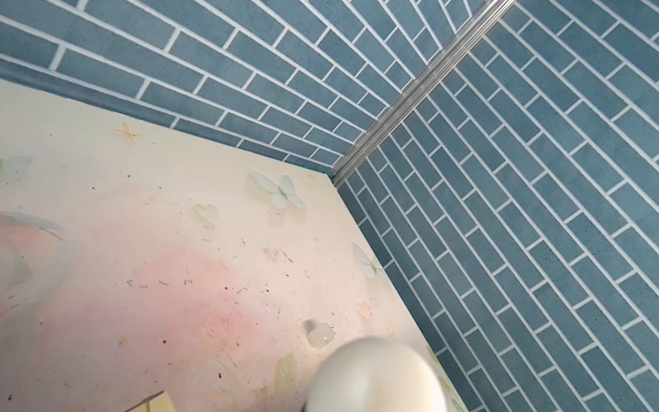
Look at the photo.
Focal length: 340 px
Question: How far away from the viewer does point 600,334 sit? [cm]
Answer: 53.2

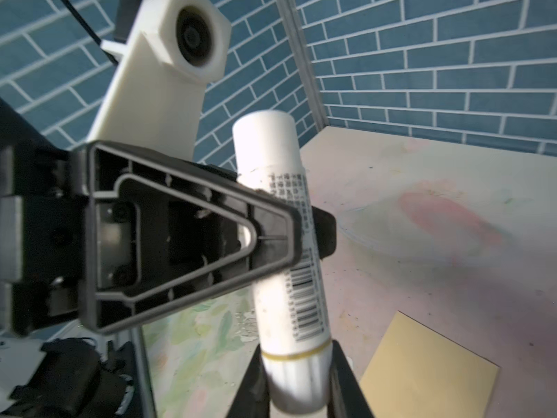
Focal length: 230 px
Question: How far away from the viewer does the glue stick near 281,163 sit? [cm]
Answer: 7.7

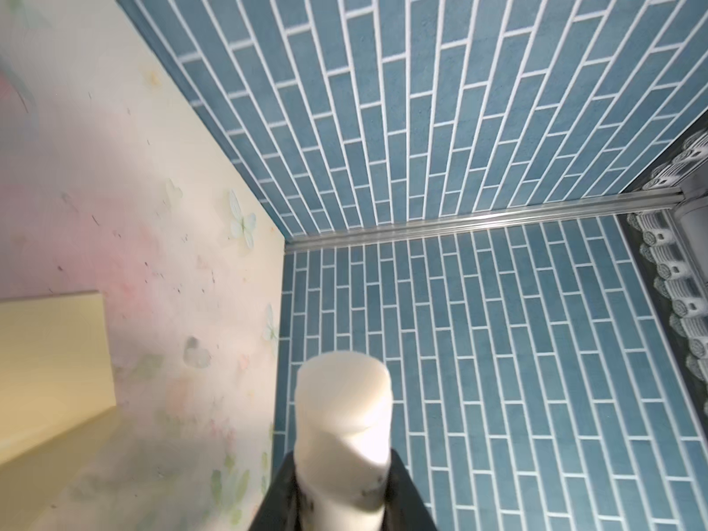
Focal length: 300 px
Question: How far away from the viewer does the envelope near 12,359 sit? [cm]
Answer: 20.9

